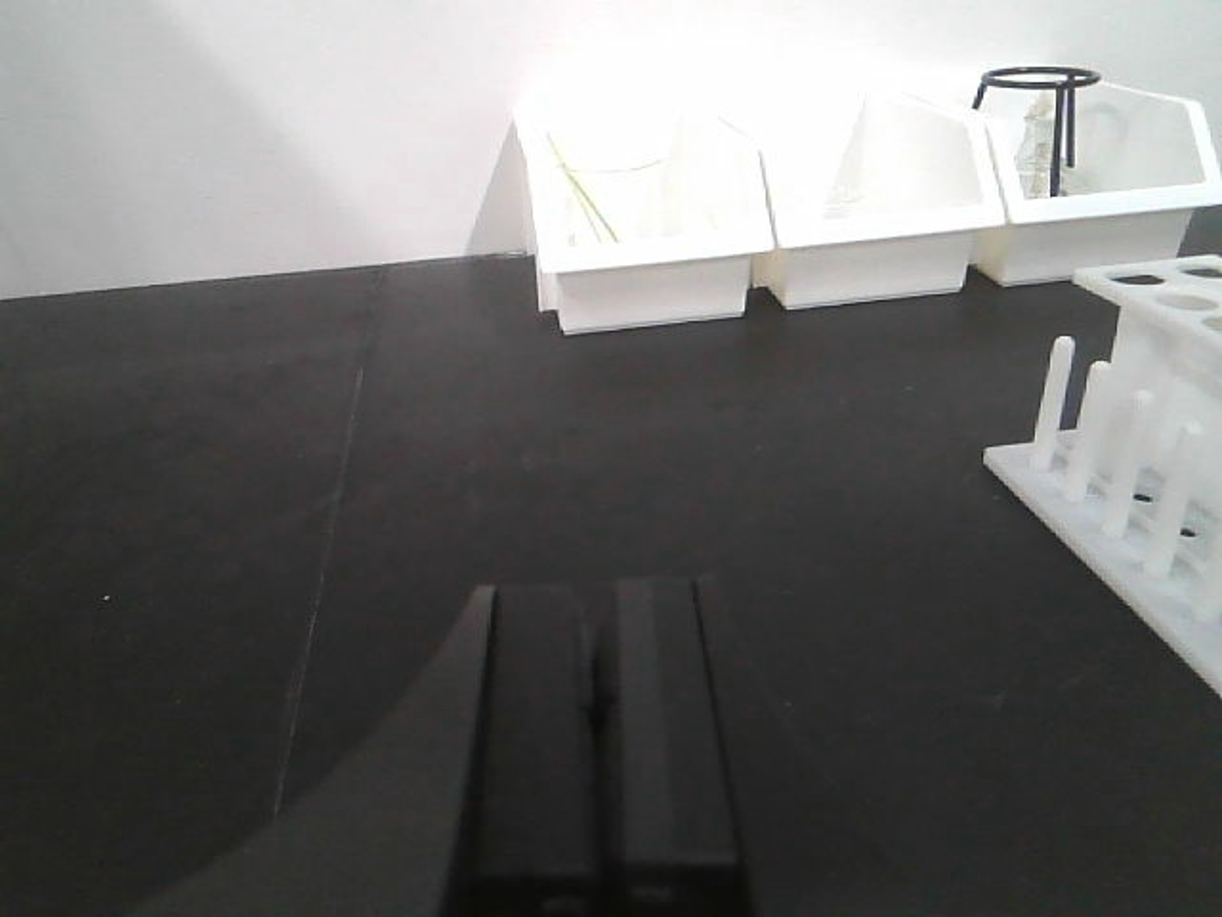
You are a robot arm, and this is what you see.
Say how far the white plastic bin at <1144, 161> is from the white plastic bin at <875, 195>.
around 192 mm
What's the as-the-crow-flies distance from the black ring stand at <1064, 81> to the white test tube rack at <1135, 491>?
around 384 mm
